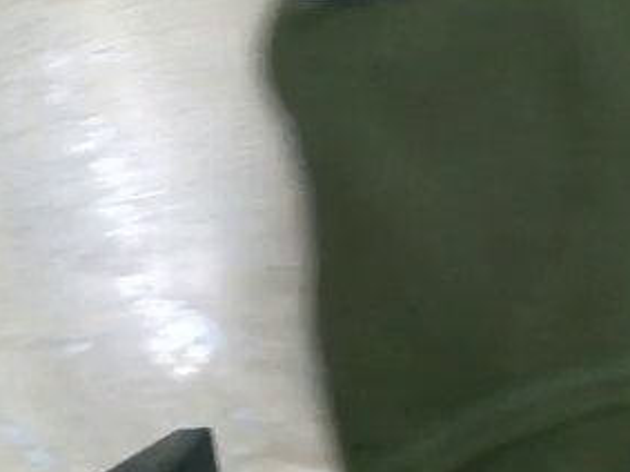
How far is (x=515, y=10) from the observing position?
176mm

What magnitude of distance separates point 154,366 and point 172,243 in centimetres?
2.6

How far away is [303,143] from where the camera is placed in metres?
0.187

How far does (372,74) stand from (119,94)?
0.048 m

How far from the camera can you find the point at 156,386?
0.668 ft

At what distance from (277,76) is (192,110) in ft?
0.058

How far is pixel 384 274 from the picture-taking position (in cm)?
19.2

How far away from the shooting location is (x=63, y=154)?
0.193 metres

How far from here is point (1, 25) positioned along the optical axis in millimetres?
187

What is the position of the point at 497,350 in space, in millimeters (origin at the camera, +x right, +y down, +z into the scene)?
(37, 23, 195)

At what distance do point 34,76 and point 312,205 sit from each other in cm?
5.7

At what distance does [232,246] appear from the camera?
0.639 ft

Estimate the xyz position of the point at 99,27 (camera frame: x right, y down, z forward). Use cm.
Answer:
(-4.0, -3.9, 18.6)

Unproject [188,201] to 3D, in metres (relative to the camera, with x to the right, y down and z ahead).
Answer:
(-0.024, -0.007, 0.193)

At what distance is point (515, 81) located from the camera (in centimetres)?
18.0

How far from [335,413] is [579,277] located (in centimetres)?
5.7

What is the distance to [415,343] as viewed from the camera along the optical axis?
19.6 cm

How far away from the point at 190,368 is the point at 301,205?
41 millimetres
